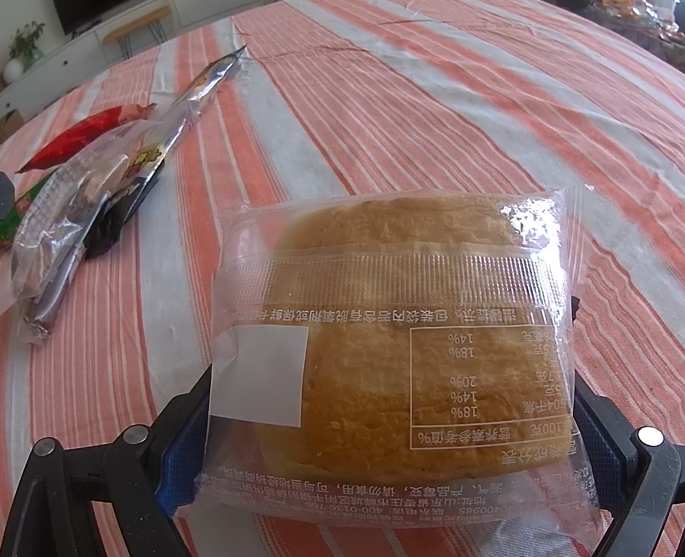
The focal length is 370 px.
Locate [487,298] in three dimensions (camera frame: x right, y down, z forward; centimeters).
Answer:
(3.1, 0.5, 7.5)

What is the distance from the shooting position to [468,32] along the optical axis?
0.276m

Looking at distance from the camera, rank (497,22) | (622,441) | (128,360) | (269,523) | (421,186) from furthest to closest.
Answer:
(497,22) > (421,186) > (128,360) > (269,523) > (622,441)

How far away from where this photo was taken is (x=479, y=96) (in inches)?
8.04

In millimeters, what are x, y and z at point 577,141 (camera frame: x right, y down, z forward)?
(133, -78, 170)

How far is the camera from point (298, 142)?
198mm

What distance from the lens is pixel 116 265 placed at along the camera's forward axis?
0.166m

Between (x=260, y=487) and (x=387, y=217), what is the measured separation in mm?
71

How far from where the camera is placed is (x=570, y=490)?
61 millimetres

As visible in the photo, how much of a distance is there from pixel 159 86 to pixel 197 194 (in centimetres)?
21.0

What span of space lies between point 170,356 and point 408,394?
10.3cm

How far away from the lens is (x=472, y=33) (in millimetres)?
273

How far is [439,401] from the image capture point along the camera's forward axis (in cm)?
6.9

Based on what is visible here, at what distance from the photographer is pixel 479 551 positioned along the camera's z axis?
8.0 centimetres

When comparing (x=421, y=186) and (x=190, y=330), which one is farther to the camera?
(x=421, y=186)

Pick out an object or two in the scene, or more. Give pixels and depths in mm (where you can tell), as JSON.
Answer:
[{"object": "clear plastic wrapper", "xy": [398, 343]}, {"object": "orange-and-white striped tablecloth", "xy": [451, 110], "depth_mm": 197}]

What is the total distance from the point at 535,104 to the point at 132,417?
0.273 metres

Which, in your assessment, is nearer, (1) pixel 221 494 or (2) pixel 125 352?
(1) pixel 221 494
